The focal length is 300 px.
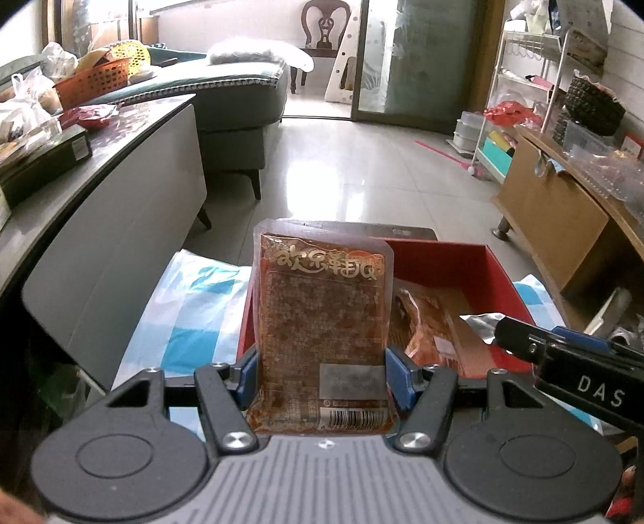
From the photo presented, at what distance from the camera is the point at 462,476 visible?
1.66 inches

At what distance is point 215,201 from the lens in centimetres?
94.5

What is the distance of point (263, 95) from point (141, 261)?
0.52 meters

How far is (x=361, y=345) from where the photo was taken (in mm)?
143

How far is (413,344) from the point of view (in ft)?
0.88

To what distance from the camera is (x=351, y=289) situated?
15.5 cm

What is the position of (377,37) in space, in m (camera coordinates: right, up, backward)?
(0.310, 1.301, -1.369)

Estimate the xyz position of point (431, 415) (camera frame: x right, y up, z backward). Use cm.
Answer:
(2.8, -3.9, -6.6)

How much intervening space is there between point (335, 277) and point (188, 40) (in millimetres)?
3173

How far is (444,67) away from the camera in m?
1.42

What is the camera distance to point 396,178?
1.15 metres

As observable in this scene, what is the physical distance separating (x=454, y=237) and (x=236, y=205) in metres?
0.70

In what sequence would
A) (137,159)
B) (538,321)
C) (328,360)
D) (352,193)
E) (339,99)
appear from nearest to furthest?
(328,360) → (538,321) → (137,159) → (352,193) → (339,99)

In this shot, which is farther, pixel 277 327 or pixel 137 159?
pixel 137 159

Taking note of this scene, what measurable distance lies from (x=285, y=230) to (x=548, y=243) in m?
0.74

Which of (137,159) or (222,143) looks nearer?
(137,159)

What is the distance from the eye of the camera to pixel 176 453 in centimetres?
4.8

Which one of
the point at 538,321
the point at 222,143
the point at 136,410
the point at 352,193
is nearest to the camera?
the point at 136,410

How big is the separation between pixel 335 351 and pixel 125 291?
410 millimetres

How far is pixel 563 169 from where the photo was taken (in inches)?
20.29

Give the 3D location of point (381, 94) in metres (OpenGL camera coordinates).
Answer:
(0.358, 1.025, -1.620)

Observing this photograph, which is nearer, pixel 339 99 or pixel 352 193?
pixel 352 193

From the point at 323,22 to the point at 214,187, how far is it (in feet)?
7.12
